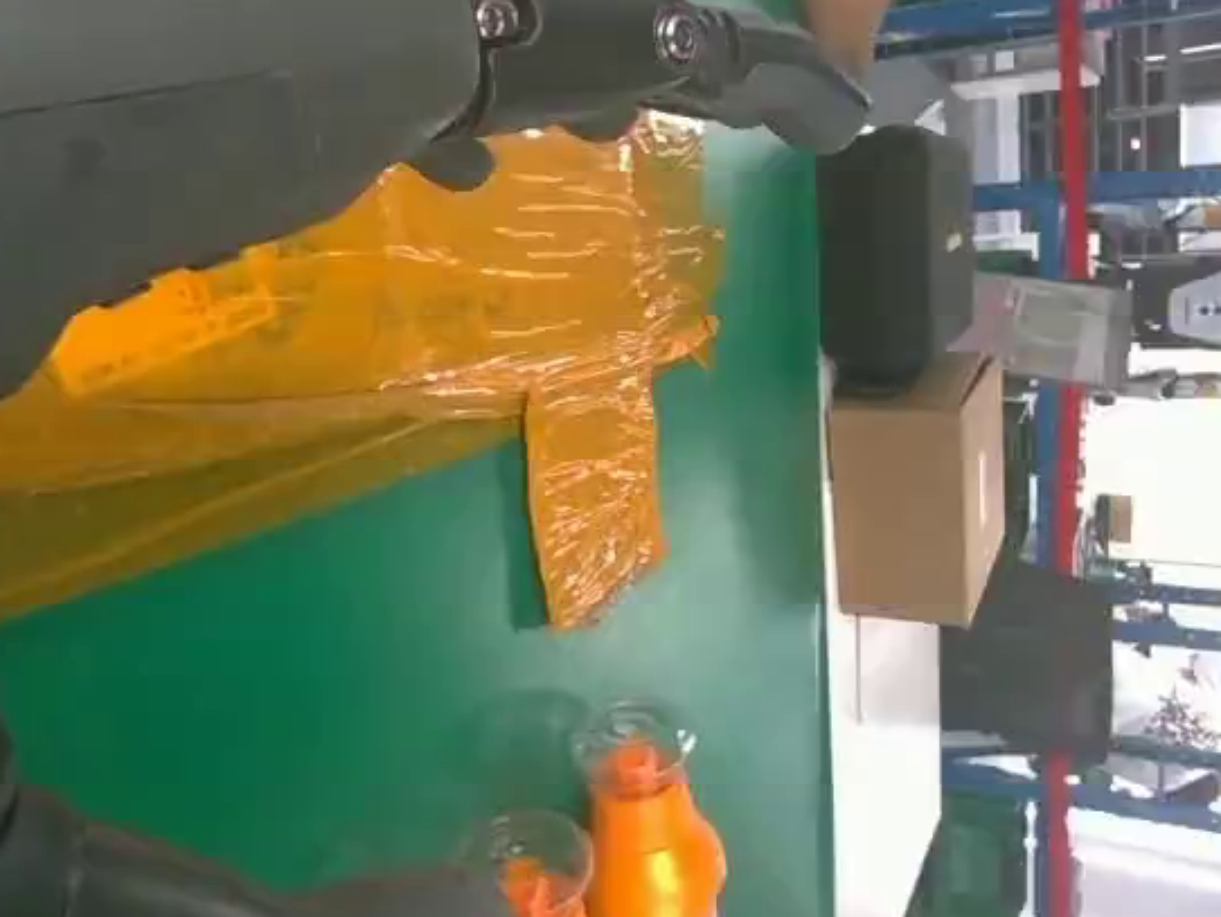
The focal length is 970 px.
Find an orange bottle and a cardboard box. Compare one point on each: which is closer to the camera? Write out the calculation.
Orange bottle: at (658, 843), depth ≈ 46.8 cm
Cardboard box: at (918, 449), depth ≈ 83.9 cm
Comparison: 46.8 < 83.9
Closer: orange bottle
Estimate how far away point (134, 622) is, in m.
0.275
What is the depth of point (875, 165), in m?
0.826
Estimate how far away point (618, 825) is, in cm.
46.6
